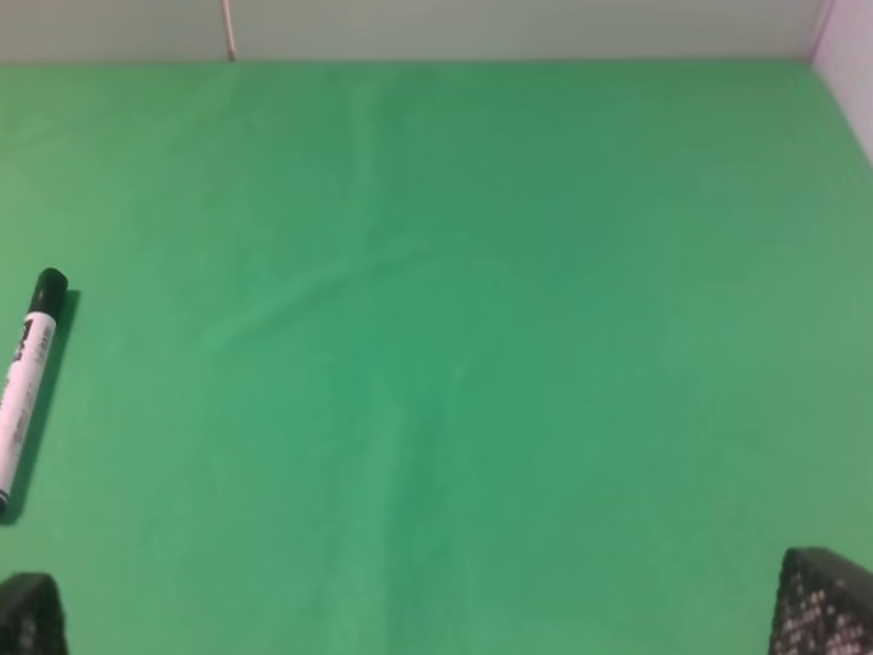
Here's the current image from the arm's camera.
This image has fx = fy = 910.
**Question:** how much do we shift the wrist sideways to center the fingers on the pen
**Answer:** 0.177 meters left

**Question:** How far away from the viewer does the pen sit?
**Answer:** about 0.435 meters

